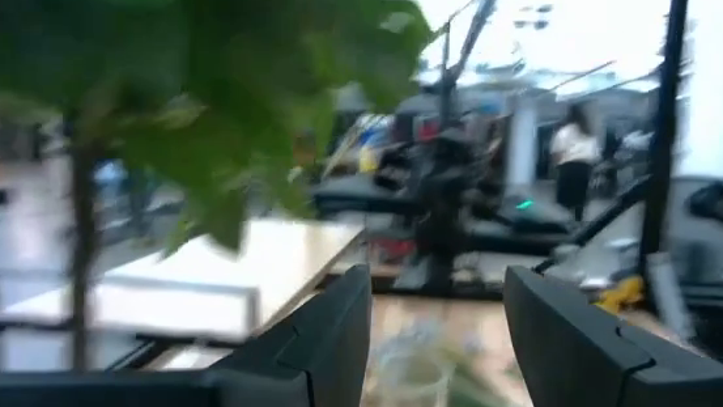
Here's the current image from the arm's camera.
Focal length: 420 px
Prompt: How far is the stem at pixel x=81, y=265 from the end of the gripper fingers?
Response: 12.4 cm.

